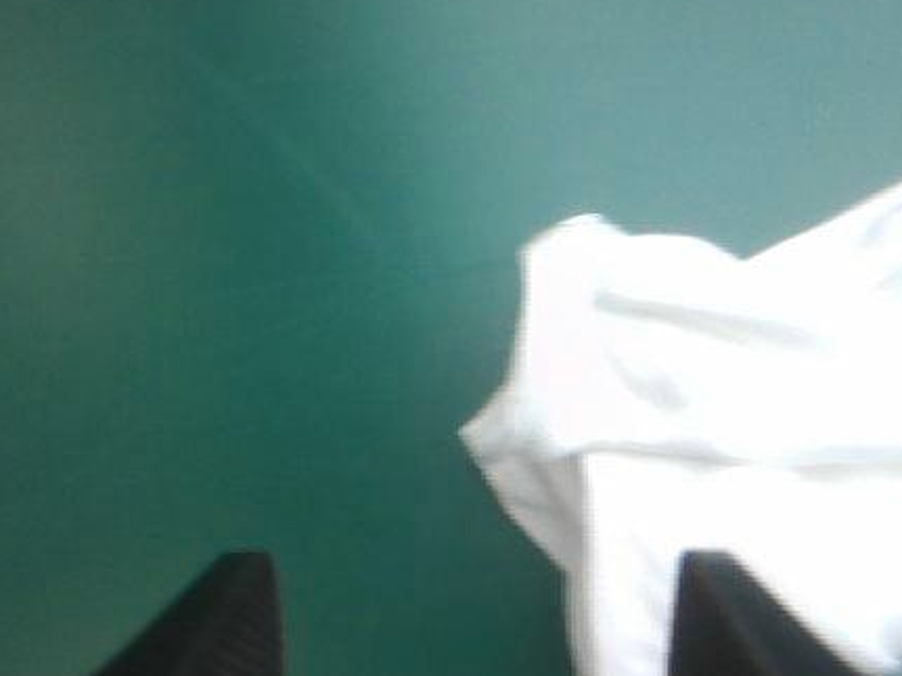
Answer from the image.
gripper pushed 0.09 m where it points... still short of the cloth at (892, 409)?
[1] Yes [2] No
1
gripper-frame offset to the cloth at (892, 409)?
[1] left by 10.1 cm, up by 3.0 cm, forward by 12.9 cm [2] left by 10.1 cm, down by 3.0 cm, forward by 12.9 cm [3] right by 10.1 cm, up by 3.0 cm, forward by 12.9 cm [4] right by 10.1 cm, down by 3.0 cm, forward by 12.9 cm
4
